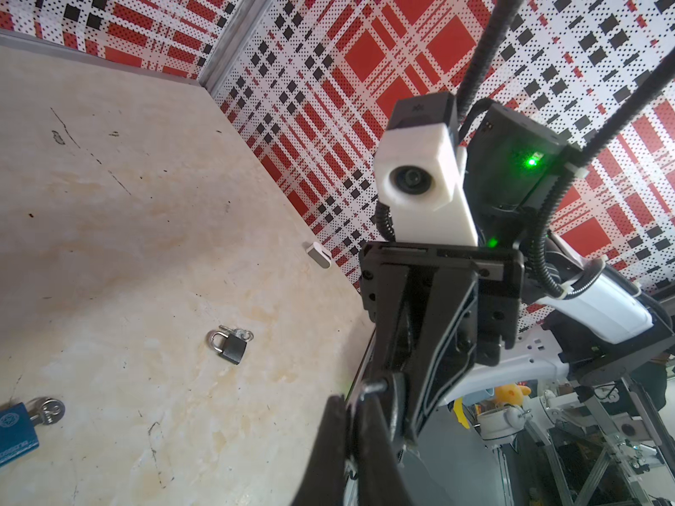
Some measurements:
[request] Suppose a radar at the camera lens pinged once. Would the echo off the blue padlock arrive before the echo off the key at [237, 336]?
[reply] yes
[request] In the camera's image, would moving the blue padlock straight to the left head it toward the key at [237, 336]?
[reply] no
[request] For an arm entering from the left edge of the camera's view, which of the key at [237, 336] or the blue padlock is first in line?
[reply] the blue padlock
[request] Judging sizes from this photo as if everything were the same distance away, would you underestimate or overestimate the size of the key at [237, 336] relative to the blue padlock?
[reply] underestimate
